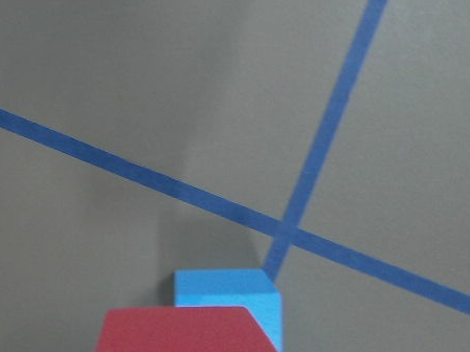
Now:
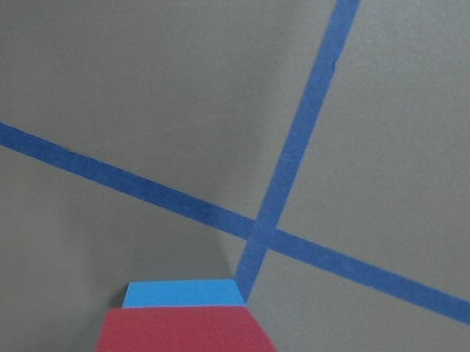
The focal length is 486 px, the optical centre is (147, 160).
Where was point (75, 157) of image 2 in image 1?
[133, 167]
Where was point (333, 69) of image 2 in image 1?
[346, 98]
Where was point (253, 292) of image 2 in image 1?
[278, 281]
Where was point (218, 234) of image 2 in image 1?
[249, 231]
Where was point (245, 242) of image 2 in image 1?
[272, 239]
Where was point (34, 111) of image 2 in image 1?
[99, 128]
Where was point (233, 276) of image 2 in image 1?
[262, 266]
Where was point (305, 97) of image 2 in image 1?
[322, 121]
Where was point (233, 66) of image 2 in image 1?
[264, 94]
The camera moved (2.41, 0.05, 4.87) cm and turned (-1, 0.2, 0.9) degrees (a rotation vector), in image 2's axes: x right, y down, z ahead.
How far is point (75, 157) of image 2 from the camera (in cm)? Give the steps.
Same point in image 1: (133, 167)
Lens distortion: small
Corrected for the turn = (133, 167) rotated by (1, -0.2, -0.9) degrees = (131, 159)
Shift in x = 131 - 75 = 56 px
Pixels from centre = 131 - 147 = -16 px
Depth = (focal length * move right - pixels from centre * move ahead) / shift = (486 * 2.41 - (-16) * 4.87) / 56 = (1171.26 - (-77.92)) / 56 = 1249.18 / 56 = 22.3 cm
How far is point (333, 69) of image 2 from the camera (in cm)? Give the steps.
Same point in image 1: (346, 98)
Lens distortion: small
Corrected for the turn = (346, 98) rotated by (1, -0.2, -0.9) degrees = (343, 86)
Shift in y = 86 - 69 = 17 px
Pixels from centre = 86 - 160 = -74 px
Depth = (focal length * move down - pixels from centre * move ahead) / shift = (486 * 0.05 - (-74) * 4.87) / 17 = (24.3 - (-360.38)) / 17 = 384.68 / 17 = 22.6 cm
